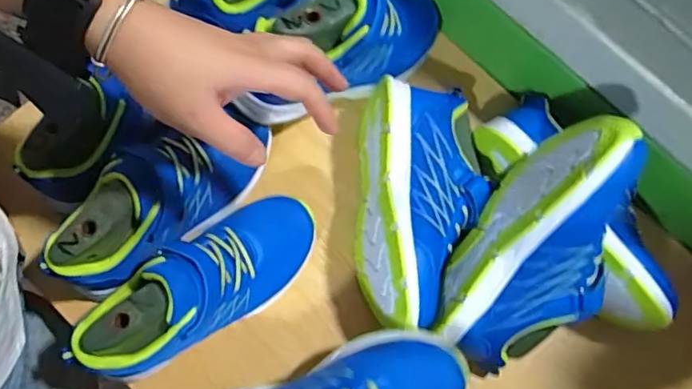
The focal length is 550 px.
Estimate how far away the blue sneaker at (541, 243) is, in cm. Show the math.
Opposite edges: (632, 121), (474, 366)
Real span parallel to the image plane ≈ 23.6 cm
Span in the image = √((632 - 474)² + (366 - 121)²) = 292 px
Depth = focal length × real span / span in the image = 550 × 23.6 / 292 = 44.5 cm
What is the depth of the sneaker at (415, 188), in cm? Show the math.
Opposite edges: (428, 89), (418, 328)
Real span parallel to the image plane ≈ 21.8 cm
Span in the image = √((428 - 418)² + (328 - 89)²) = 239 px
Depth = focal length × real span / span in the image = 550 × 21.8 / 239 = 50.2 cm
